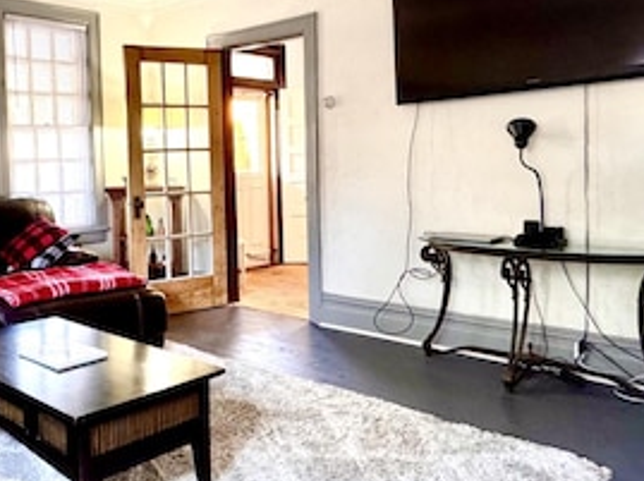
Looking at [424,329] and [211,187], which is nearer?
[424,329]

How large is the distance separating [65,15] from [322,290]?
3.03 m

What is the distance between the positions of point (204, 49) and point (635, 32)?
2989 millimetres

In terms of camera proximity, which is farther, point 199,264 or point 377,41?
point 199,264

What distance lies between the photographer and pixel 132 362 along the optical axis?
7.51 feet

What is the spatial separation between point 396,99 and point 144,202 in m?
2.00

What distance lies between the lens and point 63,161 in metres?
4.93

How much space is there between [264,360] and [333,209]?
4.28 feet

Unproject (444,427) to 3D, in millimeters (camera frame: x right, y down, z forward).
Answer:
(476, 786, 2939)

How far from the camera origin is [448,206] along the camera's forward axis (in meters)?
4.12

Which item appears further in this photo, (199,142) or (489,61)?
(199,142)

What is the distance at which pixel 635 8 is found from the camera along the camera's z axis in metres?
3.36

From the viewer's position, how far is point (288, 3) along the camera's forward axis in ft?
15.0

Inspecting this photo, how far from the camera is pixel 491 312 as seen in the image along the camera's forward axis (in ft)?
13.4

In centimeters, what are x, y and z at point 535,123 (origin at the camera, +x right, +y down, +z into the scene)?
(110, -66, 370)

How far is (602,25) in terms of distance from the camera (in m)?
3.44

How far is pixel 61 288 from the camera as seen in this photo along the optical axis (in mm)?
3425

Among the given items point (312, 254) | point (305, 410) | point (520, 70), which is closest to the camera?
point (305, 410)

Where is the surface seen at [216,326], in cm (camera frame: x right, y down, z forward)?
(-80, 61, 453)

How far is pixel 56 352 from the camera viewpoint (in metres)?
2.30

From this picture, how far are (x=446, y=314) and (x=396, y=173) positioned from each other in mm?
941

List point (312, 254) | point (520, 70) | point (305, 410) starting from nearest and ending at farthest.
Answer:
point (305, 410), point (520, 70), point (312, 254)

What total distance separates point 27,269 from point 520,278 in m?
2.91
